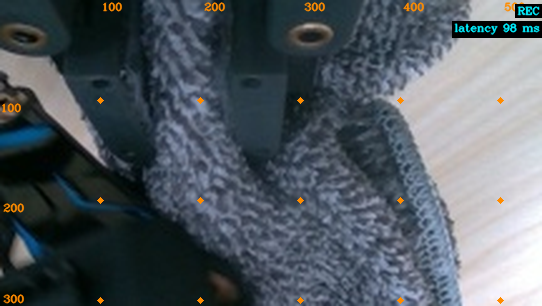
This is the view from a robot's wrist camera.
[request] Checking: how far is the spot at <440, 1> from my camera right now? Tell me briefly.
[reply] I'd estimate 11.0cm.
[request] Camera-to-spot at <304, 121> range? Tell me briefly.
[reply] It's 10.0cm away.
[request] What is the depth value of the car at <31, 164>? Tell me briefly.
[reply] Somewhere near 12.2cm.
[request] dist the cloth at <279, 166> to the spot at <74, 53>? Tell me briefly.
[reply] Straight line: 4.0cm.
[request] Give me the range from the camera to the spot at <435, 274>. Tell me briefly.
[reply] Somewhere near 11.1cm.
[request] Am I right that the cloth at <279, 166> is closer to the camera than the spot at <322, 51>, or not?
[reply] No.
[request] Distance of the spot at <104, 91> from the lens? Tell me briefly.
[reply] That's 7.8cm.
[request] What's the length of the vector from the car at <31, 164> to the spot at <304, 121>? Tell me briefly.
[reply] It comes to 6.5cm.
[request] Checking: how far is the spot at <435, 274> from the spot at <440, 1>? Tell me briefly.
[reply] 5.5cm or so.
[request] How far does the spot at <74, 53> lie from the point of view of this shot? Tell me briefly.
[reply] It's 7.5cm away.
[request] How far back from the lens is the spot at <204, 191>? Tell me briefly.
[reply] 9.1cm.
